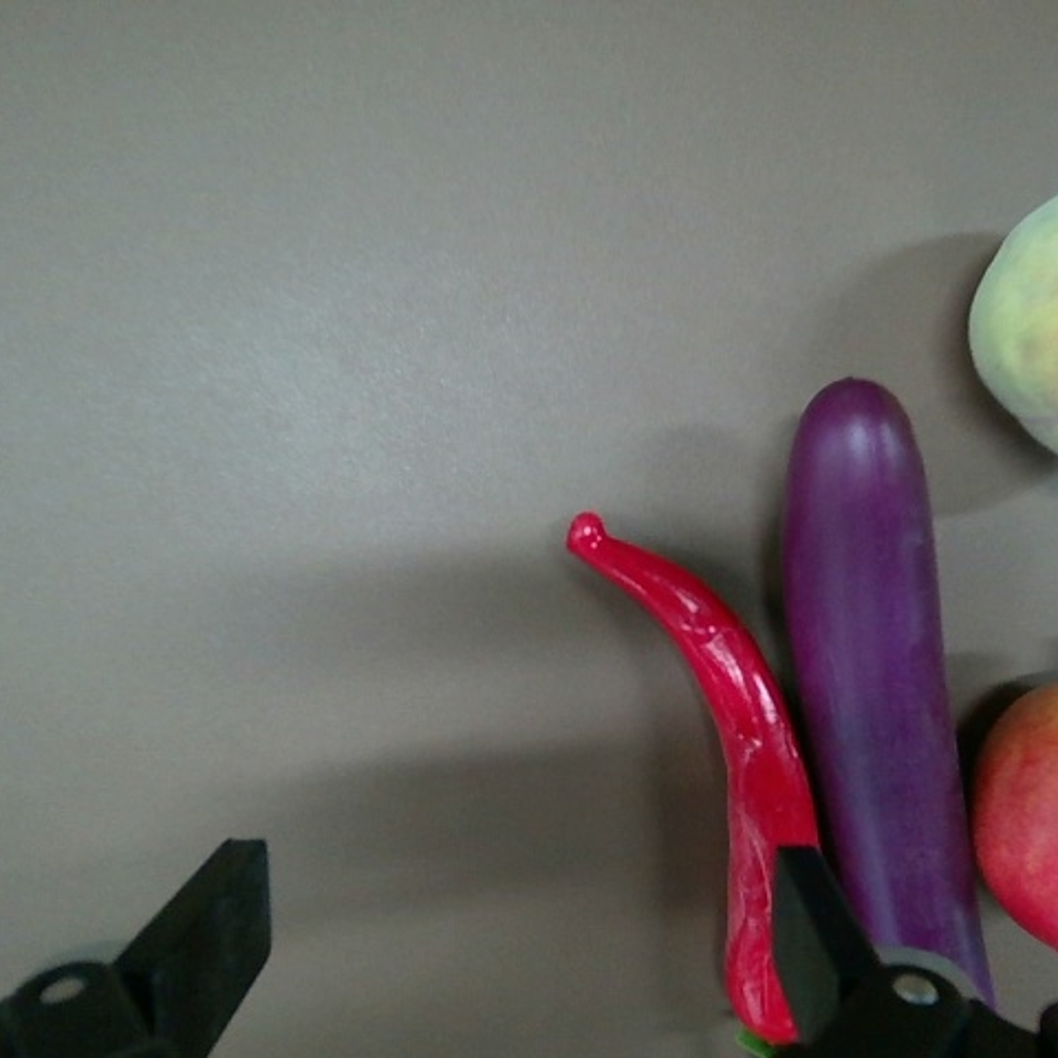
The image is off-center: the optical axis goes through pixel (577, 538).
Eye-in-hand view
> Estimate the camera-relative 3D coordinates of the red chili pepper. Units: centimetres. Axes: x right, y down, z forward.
5.3, 7.1, 23.5
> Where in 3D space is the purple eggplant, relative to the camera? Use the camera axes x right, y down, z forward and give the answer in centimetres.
7.0, -0.1, 21.3
